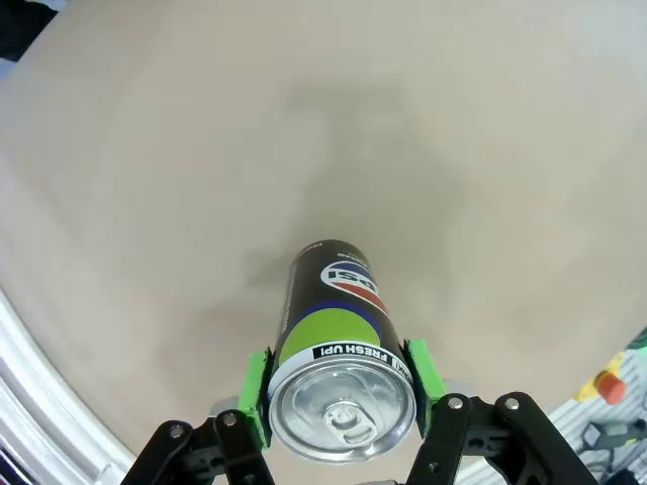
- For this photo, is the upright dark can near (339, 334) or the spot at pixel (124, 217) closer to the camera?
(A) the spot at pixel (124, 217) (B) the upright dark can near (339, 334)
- B
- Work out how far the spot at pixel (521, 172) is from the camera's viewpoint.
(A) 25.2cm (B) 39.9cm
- A
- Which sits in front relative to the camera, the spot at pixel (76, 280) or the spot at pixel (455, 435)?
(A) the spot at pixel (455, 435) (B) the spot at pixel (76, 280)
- A
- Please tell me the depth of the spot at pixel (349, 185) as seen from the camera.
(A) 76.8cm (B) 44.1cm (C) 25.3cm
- C
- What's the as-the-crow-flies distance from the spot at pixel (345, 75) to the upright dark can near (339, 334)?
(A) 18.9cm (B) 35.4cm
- A
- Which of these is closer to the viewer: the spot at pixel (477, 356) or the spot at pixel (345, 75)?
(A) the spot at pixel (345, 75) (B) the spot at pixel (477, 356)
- A
